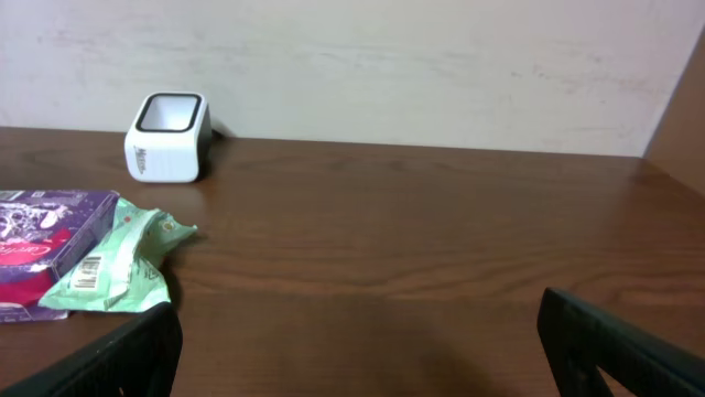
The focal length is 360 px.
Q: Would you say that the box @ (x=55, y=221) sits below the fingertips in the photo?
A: no
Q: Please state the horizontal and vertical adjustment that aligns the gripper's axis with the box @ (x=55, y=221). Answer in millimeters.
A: 244 left, 69 down
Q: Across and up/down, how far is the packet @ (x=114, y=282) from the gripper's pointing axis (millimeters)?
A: 179 left, 99 down
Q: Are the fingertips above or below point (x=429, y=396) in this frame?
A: above
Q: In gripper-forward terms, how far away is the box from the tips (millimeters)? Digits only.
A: 184
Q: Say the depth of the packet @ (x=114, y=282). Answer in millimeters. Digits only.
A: 268
